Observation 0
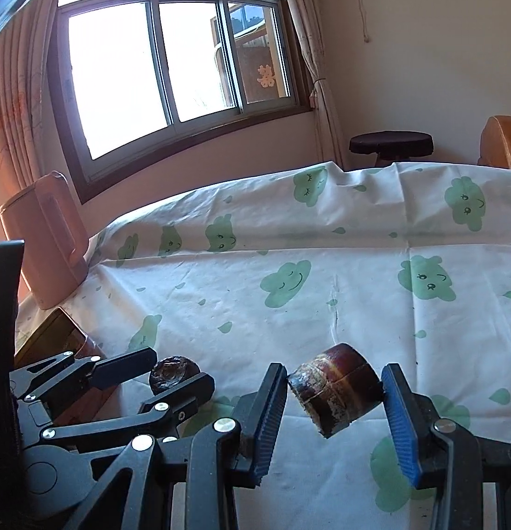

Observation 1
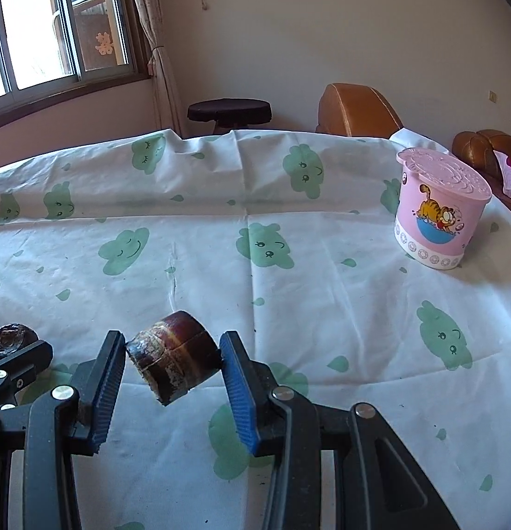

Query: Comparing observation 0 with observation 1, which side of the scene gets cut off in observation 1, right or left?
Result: left
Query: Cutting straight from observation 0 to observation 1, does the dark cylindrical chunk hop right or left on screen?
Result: left
